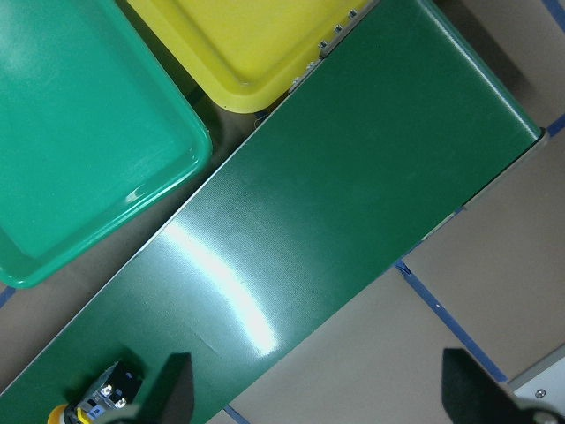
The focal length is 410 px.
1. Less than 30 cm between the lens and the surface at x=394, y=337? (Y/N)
N
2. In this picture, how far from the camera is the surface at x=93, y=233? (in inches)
14.7 in
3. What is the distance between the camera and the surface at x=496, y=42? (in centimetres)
34.3 cm
